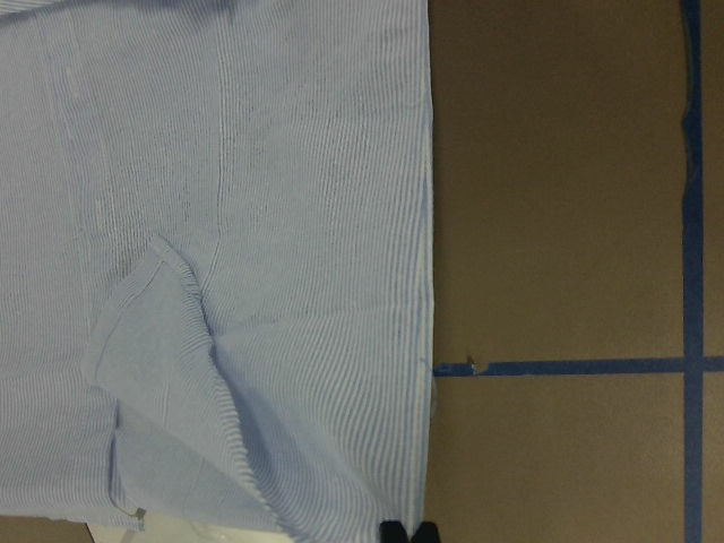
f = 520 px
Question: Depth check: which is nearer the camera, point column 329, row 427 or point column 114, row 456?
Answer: point column 329, row 427

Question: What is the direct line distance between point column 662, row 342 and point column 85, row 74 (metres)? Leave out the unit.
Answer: 0.413

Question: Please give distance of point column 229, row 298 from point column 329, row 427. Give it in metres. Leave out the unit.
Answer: 0.128

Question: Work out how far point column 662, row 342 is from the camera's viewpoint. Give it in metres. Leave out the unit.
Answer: 0.307

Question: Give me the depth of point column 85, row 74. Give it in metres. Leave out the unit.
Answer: 0.362

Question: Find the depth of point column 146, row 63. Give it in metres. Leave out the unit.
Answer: 0.346

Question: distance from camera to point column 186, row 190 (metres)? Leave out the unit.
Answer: 0.360

